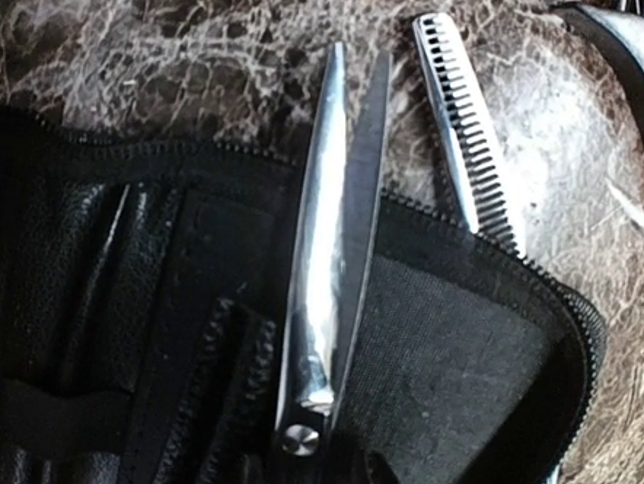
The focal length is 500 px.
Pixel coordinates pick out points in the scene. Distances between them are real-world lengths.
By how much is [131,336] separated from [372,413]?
0.163 feet

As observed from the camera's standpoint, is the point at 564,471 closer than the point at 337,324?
No

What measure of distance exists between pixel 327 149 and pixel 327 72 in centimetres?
1.5

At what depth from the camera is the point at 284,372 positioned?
88 millimetres

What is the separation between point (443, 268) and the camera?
0.298 feet

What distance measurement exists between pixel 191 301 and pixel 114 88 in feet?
0.144

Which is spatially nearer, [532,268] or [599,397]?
[532,268]

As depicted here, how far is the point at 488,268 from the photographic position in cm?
8.8

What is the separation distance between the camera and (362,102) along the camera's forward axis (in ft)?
0.303

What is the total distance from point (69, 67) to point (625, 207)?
5.00 inches

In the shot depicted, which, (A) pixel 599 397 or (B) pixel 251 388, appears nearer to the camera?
(B) pixel 251 388

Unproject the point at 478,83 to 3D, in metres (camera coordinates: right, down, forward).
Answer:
(0.032, -0.032, 0.095)

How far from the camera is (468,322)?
94mm

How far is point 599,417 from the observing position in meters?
0.119

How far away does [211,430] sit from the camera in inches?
3.71

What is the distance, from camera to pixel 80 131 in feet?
0.294

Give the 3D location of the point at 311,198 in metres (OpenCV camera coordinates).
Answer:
(-0.002, -0.007, 0.083)

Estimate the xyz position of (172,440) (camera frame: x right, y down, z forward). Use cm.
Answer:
(-3.0, 4.1, 9.5)

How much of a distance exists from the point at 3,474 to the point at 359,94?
11.0 cm

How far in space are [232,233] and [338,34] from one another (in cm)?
4.3

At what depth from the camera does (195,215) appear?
8.8 cm
